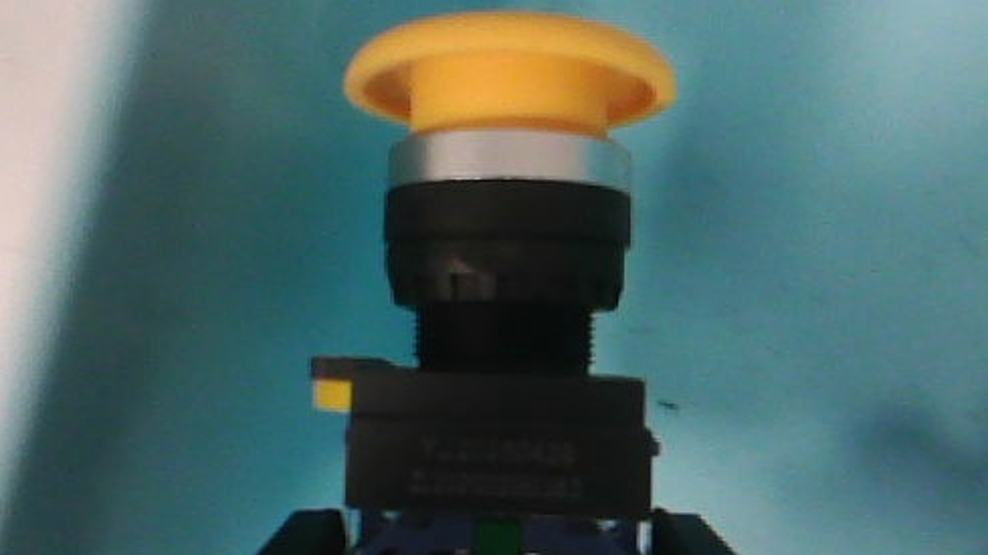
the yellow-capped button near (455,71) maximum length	0.037m
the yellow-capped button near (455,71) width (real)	0.012m
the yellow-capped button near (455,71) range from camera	0.108m
